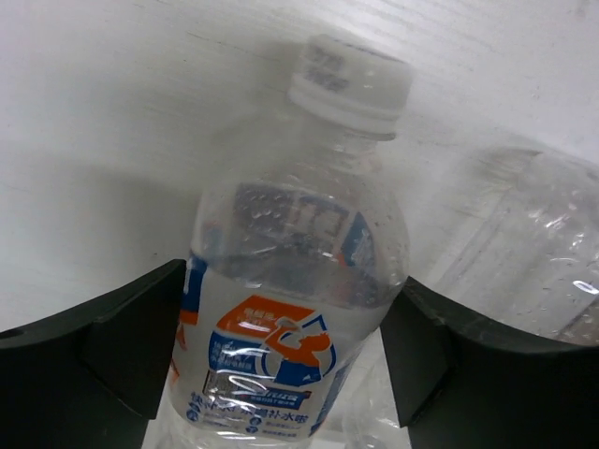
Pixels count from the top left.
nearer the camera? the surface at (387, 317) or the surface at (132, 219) The surface at (387, 317).
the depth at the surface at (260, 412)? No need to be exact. 123 mm.
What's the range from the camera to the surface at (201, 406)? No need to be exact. 123 mm.
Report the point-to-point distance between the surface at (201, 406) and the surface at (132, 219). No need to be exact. 80 mm.
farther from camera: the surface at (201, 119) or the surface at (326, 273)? The surface at (201, 119).
